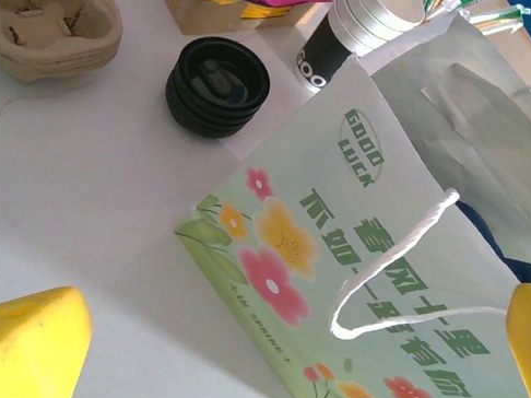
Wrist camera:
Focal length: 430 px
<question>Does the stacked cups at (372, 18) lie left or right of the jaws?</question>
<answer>Right, as far as I can tell.</answer>
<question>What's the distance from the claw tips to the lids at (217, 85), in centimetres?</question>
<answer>Close to 34.2 centimetres.</answer>
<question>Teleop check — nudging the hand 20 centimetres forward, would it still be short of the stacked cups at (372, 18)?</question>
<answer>yes</answer>
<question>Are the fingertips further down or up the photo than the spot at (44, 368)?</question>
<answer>In the photo, the fingertips appear further up.</answer>
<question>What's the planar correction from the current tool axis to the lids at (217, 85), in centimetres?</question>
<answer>You'd move 7.4 centimetres to the left and 5.3 centimetres down.</answer>
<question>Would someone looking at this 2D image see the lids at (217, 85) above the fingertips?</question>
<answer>Yes.</answer>
